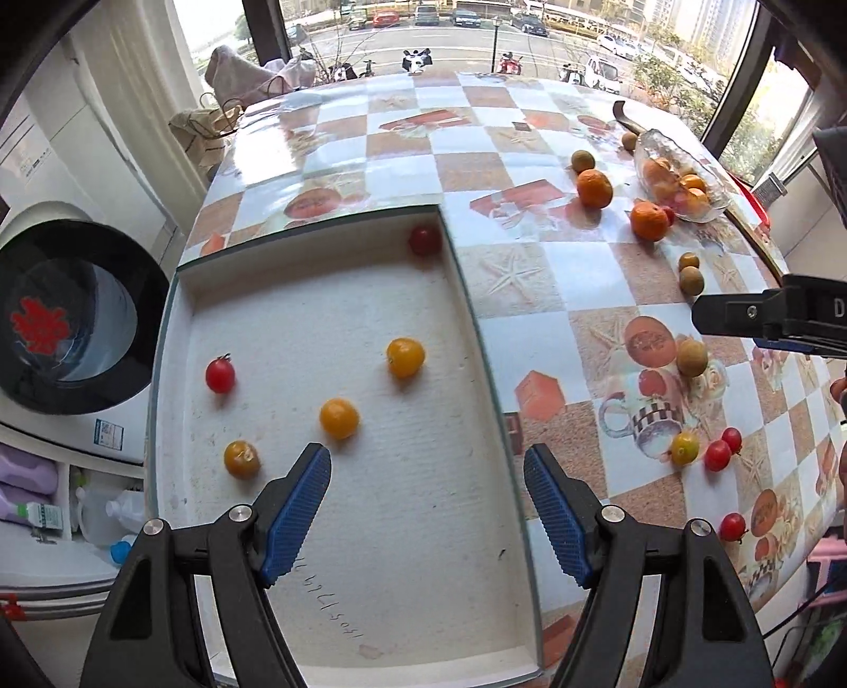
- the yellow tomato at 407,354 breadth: 2.1 centimetres.
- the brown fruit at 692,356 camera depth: 17.5 centimetres.
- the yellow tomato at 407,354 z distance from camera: 17.8 centimetres.
